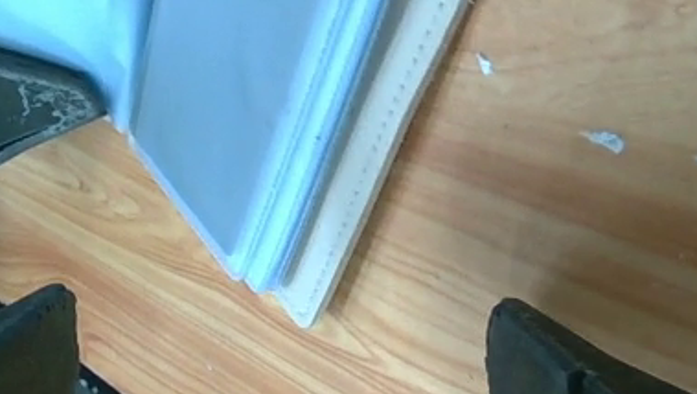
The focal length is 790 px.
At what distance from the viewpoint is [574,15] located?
0.132 m

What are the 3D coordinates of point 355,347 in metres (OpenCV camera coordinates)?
(0.002, 0.037, 0.192)

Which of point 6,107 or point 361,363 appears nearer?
point 361,363

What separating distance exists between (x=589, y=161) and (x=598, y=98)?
0.037ft

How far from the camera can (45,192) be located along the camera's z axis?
0.951ft

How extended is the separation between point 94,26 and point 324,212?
0.270ft

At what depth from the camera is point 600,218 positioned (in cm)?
13.9

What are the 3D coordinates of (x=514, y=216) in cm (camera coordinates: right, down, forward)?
(3.1, 0.4, 15.1)

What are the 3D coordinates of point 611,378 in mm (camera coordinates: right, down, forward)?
(33, 23, 100)

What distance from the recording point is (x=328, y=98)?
6.21 inches

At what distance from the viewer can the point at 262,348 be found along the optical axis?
22.0 cm

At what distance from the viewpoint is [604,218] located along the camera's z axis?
0.138m

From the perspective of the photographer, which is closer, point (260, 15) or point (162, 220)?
point (260, 15)

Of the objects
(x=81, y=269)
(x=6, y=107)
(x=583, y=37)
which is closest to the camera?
(x=583, y=37)

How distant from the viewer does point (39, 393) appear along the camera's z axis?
123 millimetres

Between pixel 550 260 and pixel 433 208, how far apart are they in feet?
0.089

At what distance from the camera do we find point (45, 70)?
0.700ft

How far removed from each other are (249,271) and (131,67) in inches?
2.53

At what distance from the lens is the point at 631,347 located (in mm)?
141

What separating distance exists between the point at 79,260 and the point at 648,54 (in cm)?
21.9

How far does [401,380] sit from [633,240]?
0.230 feet

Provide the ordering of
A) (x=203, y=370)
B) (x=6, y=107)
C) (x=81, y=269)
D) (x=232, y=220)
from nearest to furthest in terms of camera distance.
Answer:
1. (x=232, y=220)
2. (x=6, y=107)
3. (x=203, y=370)
4. (x=81, y=269)
